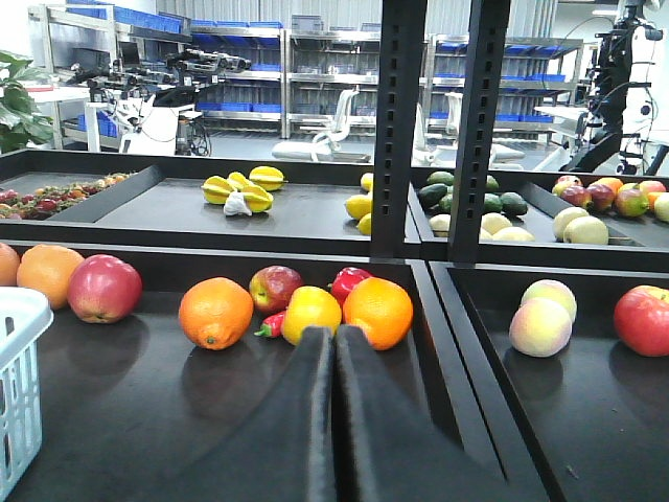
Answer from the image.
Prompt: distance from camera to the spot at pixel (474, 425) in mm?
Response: About 454 mm

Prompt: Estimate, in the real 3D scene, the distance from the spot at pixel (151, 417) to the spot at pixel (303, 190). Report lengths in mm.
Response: About 1031 mm

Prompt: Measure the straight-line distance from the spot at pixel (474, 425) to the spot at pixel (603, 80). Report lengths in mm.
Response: About 2337 mm

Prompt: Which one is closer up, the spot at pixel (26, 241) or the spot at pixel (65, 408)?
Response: The spot at pixel (65, 408)

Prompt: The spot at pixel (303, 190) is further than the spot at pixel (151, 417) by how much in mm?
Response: About 974 mm

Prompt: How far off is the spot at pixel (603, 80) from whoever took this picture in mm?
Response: About 2342 mm

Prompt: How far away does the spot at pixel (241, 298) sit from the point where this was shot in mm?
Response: About 672 mm

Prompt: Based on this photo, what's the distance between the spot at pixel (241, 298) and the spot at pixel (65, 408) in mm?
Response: About 227 mm

